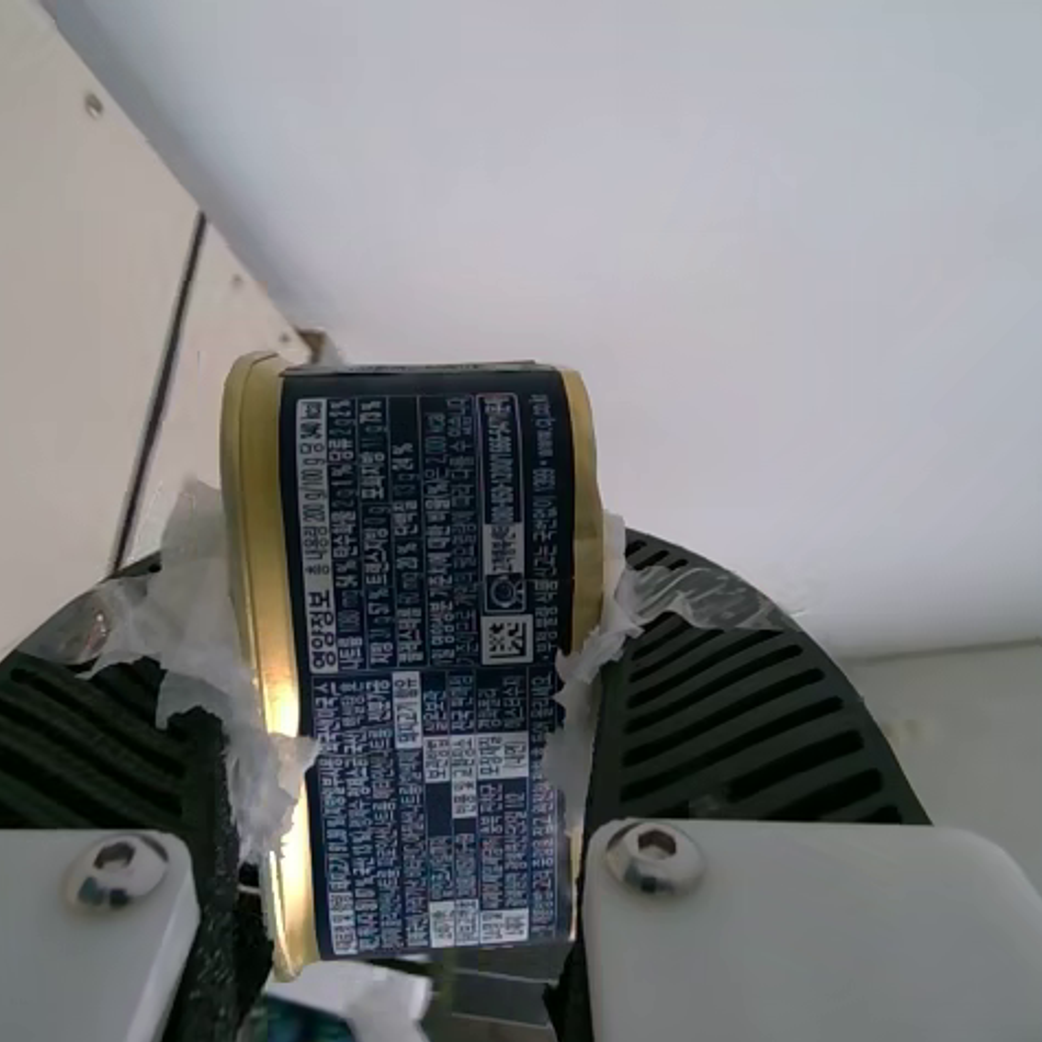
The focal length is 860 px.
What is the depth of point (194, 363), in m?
0.722
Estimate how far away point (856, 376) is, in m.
0.771
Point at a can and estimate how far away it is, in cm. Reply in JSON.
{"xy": [413, 510], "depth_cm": 10.4}
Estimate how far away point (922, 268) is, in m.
0.630
